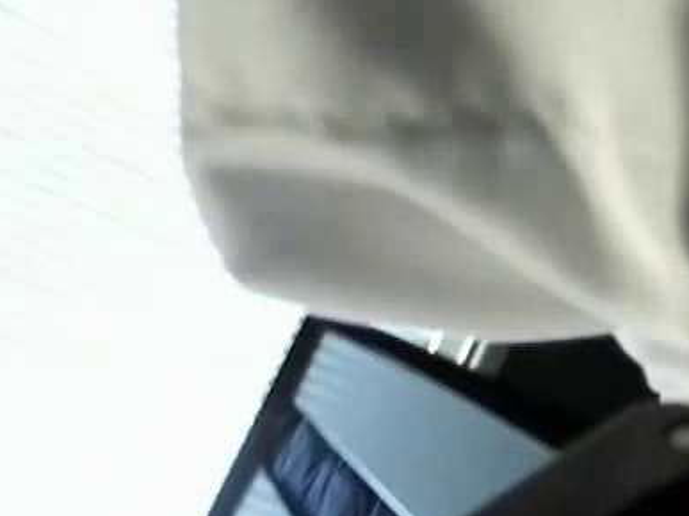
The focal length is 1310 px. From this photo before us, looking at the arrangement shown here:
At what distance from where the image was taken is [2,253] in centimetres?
170.7

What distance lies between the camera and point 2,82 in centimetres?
168.3

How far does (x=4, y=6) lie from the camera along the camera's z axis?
1.67 meters

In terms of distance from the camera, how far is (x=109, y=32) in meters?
1.68

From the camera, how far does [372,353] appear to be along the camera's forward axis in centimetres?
151.0

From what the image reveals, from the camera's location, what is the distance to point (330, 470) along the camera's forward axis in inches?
53.81

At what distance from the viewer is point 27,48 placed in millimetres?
1680

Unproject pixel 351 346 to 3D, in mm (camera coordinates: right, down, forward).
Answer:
(12, 106, 1623)

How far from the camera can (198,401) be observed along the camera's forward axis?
1751mm

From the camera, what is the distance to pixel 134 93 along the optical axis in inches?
66.72
